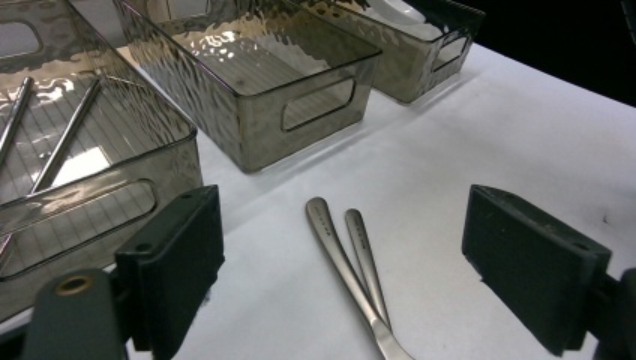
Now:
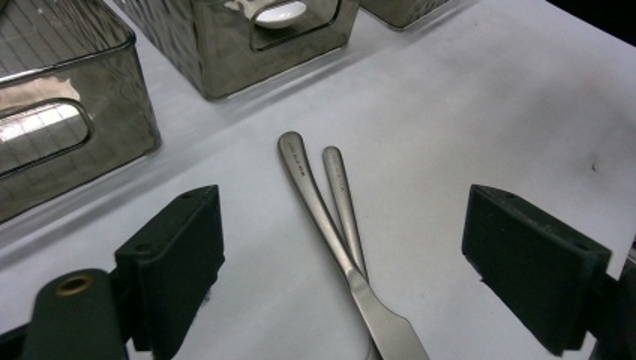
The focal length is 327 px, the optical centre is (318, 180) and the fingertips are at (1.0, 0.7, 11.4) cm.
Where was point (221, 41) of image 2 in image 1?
[258, 126]
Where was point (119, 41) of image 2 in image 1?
[183, 133]
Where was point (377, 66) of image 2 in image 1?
[390, 137]
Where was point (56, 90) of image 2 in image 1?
[139, 173]
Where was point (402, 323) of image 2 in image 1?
out of view
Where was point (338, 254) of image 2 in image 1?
[363, 305]
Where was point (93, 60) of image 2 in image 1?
[166, 150]
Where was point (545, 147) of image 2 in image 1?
[554, 203]
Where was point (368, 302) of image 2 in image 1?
[392, 350]
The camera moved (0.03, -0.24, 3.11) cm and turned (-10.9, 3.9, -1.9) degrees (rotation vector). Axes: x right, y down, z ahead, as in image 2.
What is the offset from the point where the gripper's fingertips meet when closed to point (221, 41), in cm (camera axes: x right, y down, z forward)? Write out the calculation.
Same point in image 1: (258, 126)
Lens distortion: small, but the parallax is too slight for a reliable depth
Depth by eye ≈ 19.8 cm
Right of the camera = (x − centre x) × depth / focal length = (221 − 318) × 19.8 / 327 = -5.9 cm
Down from the camera = (y − centre y) × depth / focal length = (41 − 180) × 19.8 / 327 = -8.4 cm
From the fingertips = (right, down, depth) − fingertips = (-5.9, -8.4, 19.8) − (1.0, 0.7, 11.4) = (-6.9, -9.1, 8.4) cm
Between the fingers? no
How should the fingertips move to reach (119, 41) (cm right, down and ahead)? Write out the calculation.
Same point in image 1: (183, 133)
Lens distortion: small
With the camera's turn undone = (183, 133) rotated by (10.9, -3.9, 1.9) degrees = (151, 59)
Disparity in x = 151 − 119 = 32 px
Pixels from centre = 151 − 318 = -167 px
Depth = (focal length × move right − pixels from centre × move ahead) / disparity = (327 × 0.03 − (-167) × 3.11) / 32 = (9.81 − (-519.37)) / 32 = 529.18 / 32 = 16.5 cm
Right of the camera ≈ -10.2 cm
Down from the camera ≈ -7.1 cm
From the fingertips = (right, down, depth) − fingertips = (-10.2, -7.1, 16.5) − (1.0, 0.7, 11.4) = (-11.2, -7.8, 5.1) cm
Between the fingers? no
